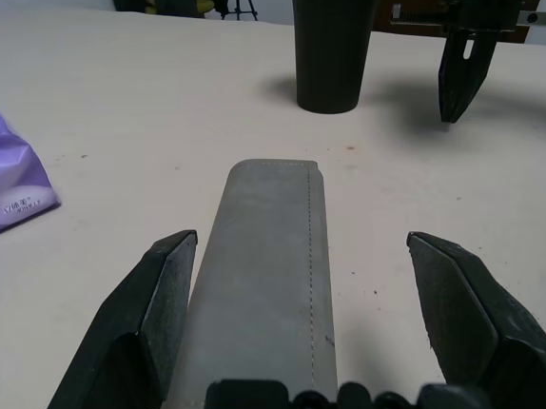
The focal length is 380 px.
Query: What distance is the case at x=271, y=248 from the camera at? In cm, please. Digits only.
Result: 16.6
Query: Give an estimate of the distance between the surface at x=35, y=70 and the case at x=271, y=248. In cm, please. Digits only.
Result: 48.5
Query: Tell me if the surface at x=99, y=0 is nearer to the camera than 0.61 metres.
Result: No.
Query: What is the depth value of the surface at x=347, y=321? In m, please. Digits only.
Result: 0.166
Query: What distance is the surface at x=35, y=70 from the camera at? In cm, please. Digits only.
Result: 48.0
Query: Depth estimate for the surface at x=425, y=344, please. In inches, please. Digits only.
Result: 6.1
